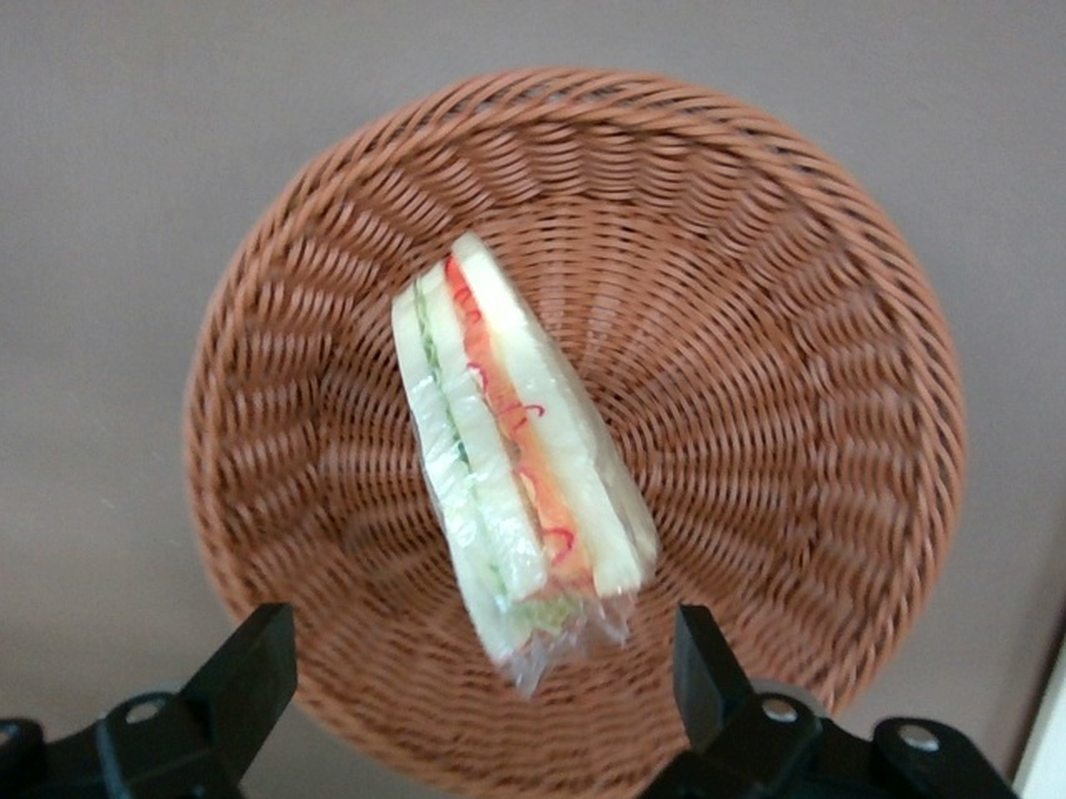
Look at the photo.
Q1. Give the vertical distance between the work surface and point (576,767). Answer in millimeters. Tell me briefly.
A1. Relative to the work surface, the height of point (576,767) is 47 mm.

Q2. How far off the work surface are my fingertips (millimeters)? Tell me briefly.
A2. To bring its tips level with the work surface, the hand must descend 139 mm.

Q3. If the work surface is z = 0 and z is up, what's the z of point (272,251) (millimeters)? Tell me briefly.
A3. Relative to the work surface, the height of point (272,251) is 58 mm.

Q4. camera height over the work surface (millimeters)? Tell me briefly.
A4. The lens's height over the work surface is 288 mm.

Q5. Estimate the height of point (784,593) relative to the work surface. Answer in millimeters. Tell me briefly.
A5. Point (784,593) is 25 mm above the work surface.

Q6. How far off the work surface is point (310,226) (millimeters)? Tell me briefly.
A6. Relative to the work surface, the height of point (310,226) is 52 mm.

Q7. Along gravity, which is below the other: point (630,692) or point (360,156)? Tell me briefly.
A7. The one that's lower is point (630,692).

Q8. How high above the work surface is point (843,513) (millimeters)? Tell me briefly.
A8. Relative to the work surface, the height of point (843,513) is 31 mm.

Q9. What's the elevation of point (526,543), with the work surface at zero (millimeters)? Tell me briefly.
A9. Relative to the work surface, the height of point (526,543) is 121 mm.

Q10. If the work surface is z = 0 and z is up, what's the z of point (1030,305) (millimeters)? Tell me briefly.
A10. Point (1030,305) is 0 mm above the work surface.

